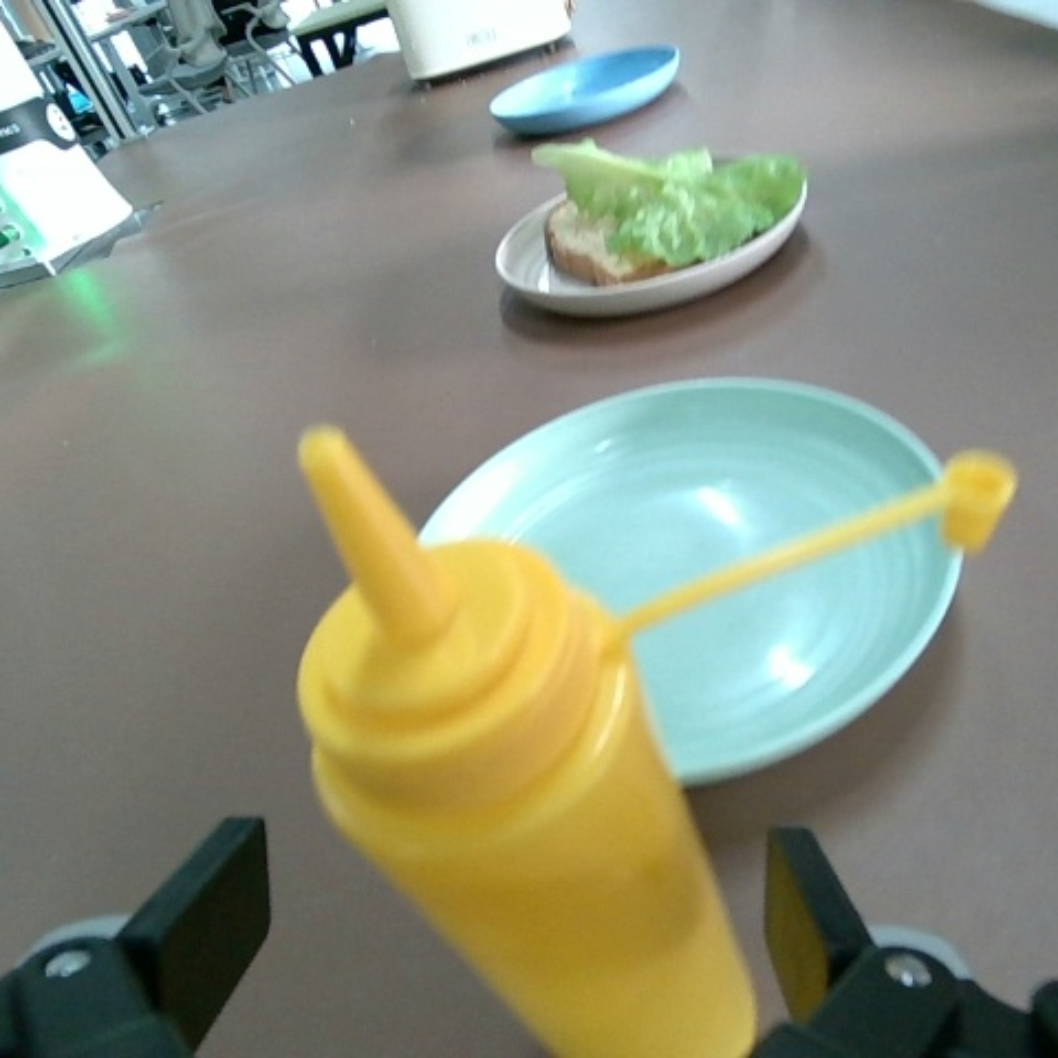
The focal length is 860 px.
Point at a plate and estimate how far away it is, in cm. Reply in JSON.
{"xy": [538, 109], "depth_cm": 88.9}
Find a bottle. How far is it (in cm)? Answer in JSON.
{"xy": [490, 761], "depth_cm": 9.7}
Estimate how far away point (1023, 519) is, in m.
0.300
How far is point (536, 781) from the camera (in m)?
0.101
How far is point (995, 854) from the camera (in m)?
0.216
